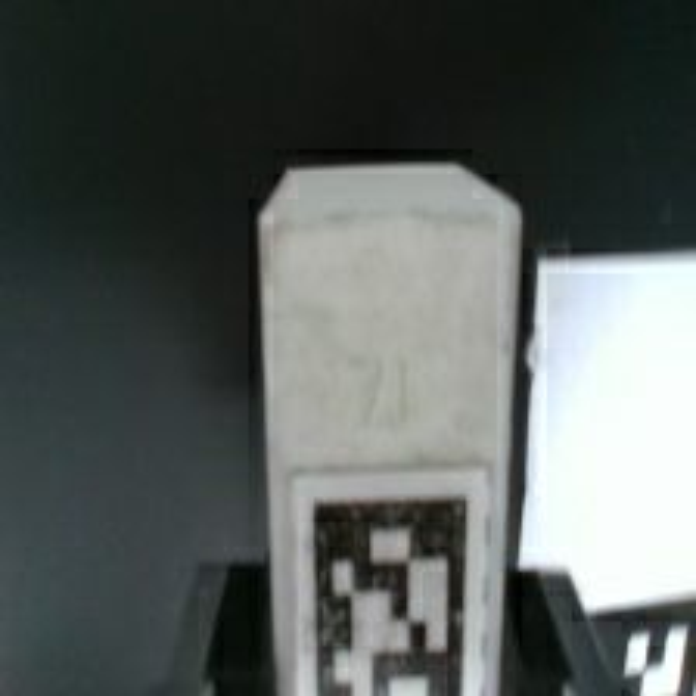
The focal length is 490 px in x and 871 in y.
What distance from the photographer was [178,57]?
0.307 feet

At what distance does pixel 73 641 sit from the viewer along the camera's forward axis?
107 mm

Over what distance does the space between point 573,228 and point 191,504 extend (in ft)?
0.304

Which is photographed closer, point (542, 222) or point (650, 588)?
point (542, 222)

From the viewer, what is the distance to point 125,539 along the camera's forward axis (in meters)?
0.106

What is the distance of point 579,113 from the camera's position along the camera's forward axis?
0.109 meters

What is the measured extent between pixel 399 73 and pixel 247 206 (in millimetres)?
35

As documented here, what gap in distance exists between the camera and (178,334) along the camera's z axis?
0.332 ft

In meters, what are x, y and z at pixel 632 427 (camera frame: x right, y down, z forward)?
(0.070, 0.012, 0.123)

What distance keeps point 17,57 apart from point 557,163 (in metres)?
0.109

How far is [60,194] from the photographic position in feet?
0.307

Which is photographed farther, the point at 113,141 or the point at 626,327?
the point at 626,327

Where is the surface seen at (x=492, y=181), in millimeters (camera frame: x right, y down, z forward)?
(31, -20, 108)

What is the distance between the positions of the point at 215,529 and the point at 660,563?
0.378 ft

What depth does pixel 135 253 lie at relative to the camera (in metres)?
0.097

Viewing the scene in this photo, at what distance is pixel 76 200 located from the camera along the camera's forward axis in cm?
9.4

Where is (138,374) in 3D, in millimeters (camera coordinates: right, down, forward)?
(-44, 4, 101)

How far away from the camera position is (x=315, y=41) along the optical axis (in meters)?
0.097

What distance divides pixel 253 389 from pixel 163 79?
39 mm

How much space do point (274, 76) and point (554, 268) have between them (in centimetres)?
6.7
